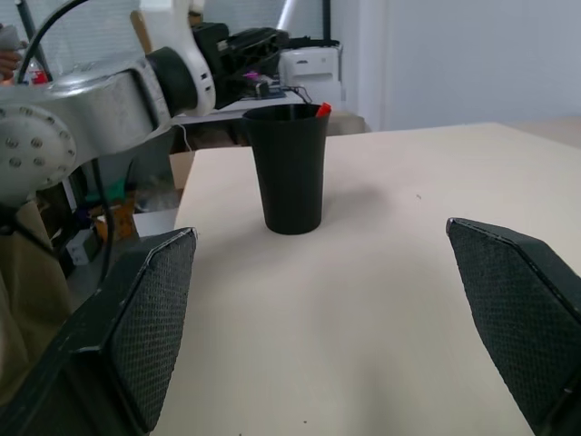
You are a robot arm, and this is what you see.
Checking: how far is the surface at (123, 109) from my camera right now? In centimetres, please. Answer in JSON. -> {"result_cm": 23.2}
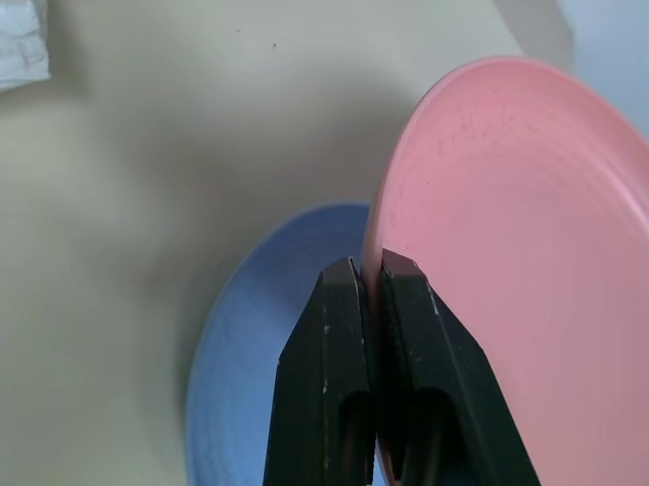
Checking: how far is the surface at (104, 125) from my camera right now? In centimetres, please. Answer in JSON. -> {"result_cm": 17.2}
